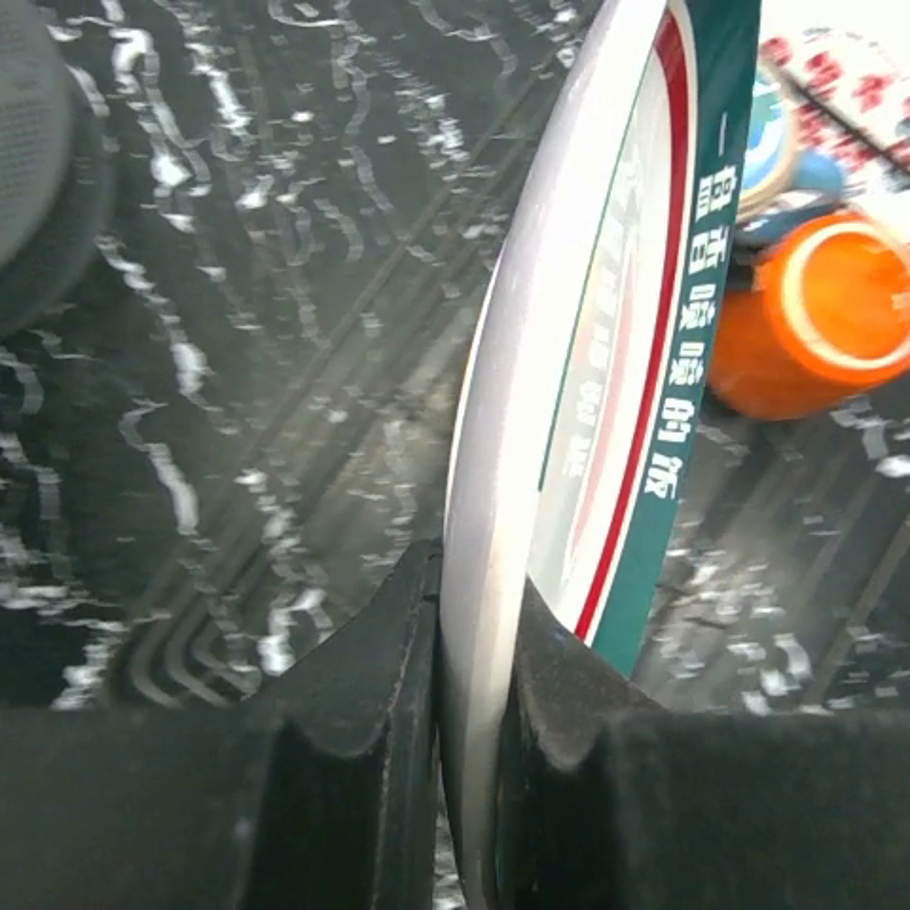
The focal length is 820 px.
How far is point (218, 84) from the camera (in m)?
0.458
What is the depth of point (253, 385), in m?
0.445
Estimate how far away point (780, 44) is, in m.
0.497
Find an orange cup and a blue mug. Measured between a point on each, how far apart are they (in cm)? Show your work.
Orange cup: at (831, 327), depth ≈ 37.0 cm
Blue mug: at (791, 190), depth ≈ 37.0 cm
Gap in the image plane ≈ 6.4 cm
Depth gap = 37.0 - 37.0 = 0.0 cm
Distance = √(gap in the image plane² + depth gap²) = √(6.4² + 0.0²) = 6.4 cm
